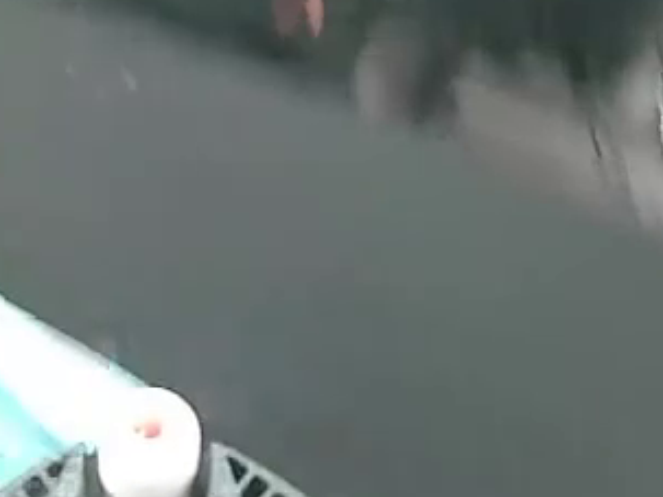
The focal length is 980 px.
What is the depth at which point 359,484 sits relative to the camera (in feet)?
1.30

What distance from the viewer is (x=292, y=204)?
1.589 feet

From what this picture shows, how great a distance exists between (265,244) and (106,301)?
0.265ft

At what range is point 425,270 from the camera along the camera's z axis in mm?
468

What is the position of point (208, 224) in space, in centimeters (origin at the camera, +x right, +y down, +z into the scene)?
(-5.9, -1.2, 47.1)

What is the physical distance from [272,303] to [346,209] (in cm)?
6.9

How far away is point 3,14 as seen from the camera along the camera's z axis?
1.802ft

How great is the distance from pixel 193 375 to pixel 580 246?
198 mm

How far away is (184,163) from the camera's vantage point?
49.4cm

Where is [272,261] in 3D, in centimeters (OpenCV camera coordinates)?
(-2.8, 0.6, 46.1)

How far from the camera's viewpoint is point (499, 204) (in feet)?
1.63

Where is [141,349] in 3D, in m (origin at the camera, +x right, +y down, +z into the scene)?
(-0.083, 0.044, 0.422)

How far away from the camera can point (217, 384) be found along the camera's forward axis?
0.42 metres

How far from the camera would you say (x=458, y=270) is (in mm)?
470

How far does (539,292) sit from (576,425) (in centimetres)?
6.9

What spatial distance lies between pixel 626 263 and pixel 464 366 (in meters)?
0.10

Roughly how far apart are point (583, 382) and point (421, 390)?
0.235 feet

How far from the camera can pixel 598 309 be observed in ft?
1.52
